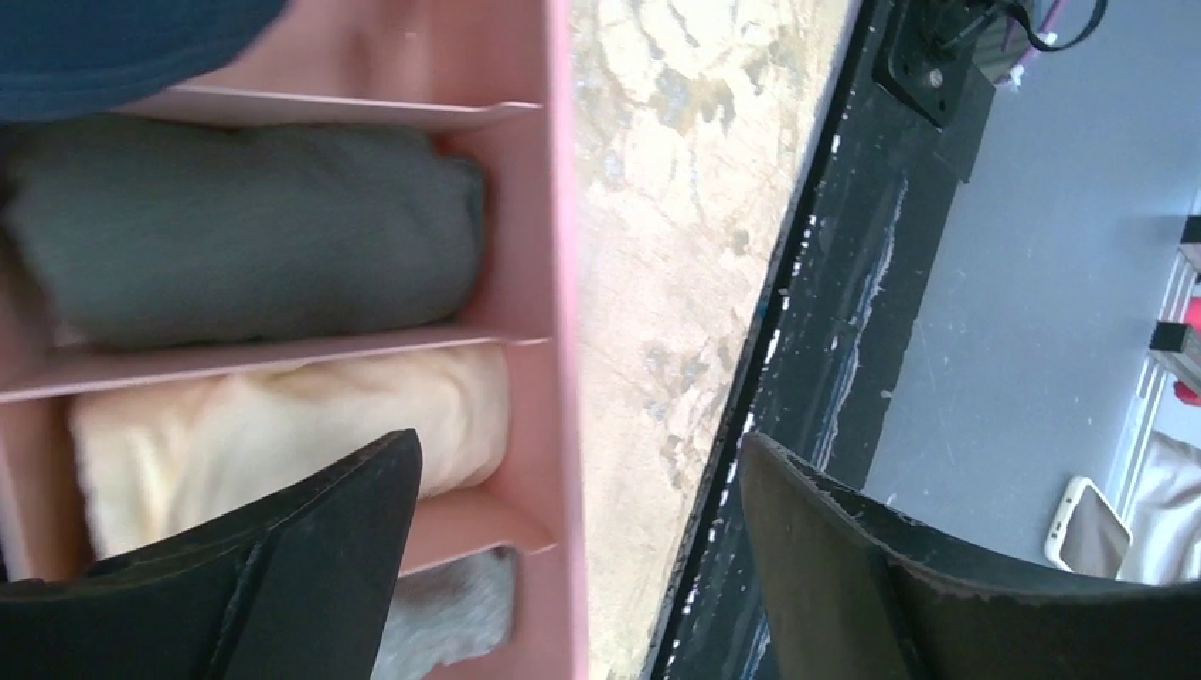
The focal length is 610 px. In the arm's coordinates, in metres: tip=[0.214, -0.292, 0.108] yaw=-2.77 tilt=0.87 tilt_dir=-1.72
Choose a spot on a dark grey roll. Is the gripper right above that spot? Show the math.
Dark grey roll: pixel (281, 233)
Where the gripper would land: (539, 423)
Offset right in the image ≈ -0.060 m
Offset up in the image ≈ 0.050 m
Image right, in the arm's axes = (cos(yaw), sin(yaw)) = (cos(-2.77), sin(-2.77)) = (-0.932, -0.363)
Image up, in the arm's axes = (-sin(yaw), cos(yaw)) = (0.363, -0.932)
Move = offset right × image right + offset up × image up = -0.060 × (-0.932, -0.363) + 0.050 × (0.363, -0.932) = (0.074, -0.025) m
Target = tip + move = (0.214, -0.292) + (0.074, -0.025) = (0.288, -0.317) m
Length of the move = √(0.074² + (-0.025)²) = 0.078 m
Lined up (within 0.02 m)? 0.078 ≥ 0.02, so no
